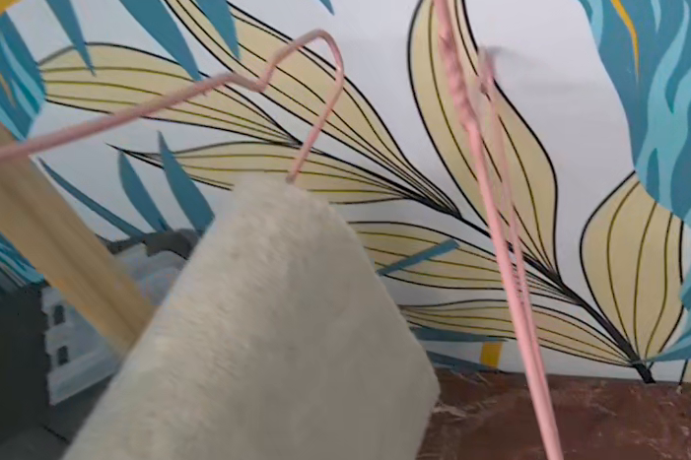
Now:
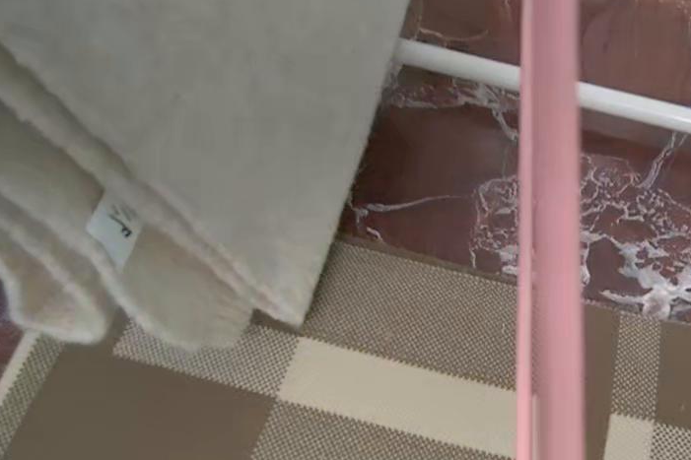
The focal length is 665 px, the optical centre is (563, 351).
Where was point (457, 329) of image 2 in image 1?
out of view
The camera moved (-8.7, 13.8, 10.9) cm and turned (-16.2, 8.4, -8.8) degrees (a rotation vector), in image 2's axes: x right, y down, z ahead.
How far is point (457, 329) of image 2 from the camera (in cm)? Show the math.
Match in image 1: out of view, so can't triangulate
Depth ≈ 34.6 cm
